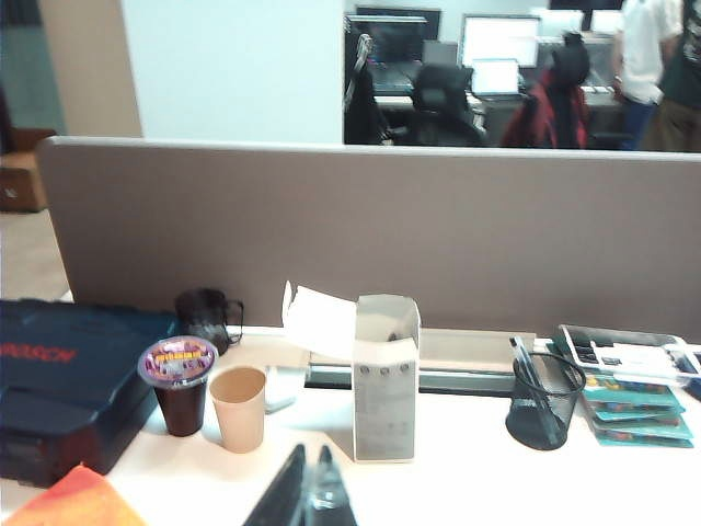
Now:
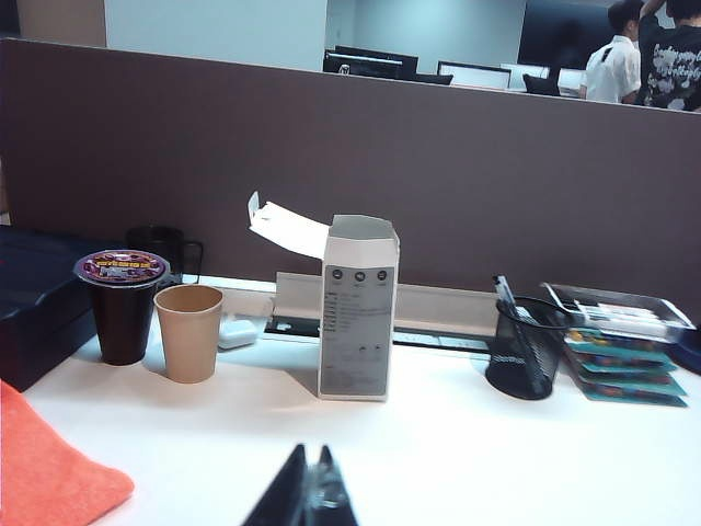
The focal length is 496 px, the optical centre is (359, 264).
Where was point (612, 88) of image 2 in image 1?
[651, 31]
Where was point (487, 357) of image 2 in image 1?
[508, 401]
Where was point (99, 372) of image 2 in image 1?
[167, 447]
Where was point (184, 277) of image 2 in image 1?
[229, 329]
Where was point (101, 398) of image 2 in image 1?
[172, 476]
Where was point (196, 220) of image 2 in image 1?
[235, 282]
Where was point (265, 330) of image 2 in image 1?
[305, 385]
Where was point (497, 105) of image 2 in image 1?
[509, 167]
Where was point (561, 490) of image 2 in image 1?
out of view
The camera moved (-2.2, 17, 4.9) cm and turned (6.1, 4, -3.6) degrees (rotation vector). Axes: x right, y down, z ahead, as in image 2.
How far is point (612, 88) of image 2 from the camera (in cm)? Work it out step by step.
Match in image 1: (651, 31)
Lens distortion: small
With the camera's turn undone = (651, 31) rotated by (-6.1, -4, 3.6) degrees = (607, 116)
Disparity in y = 116 − 88 = 28 px
Pixels from centre = 116 − 264 = -148 px
Depth = (focal length × move down − pixels from centre × move ahead) ÷ disparity = (496 × 17 − (-148) × 4.9) ÷ 28 = (8432 − (-725.2)) ÷ 28 = 9157.2 ÷ 28 = 327.0 cm
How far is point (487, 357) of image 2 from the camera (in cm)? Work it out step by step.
Match in image 1: (508, 401)
Lens distortion: small
With the camera's turn undone = (508, 401) rotated by (-6.1, -4, 3.6) degrees = (465, 465)
Disparity in y = 465 − 357 = 108 px
Pixels from centre = 465 − 264 = 201 px
Depth = (focal length × move down − pixels from centre × move ahead) ÷ disparity = (496 × 17 − 201 × 4.9) ÷ 108 = (8432 − 984.9) ÷ 108 = 7447.1 ÷ 108 = 69.0 cm
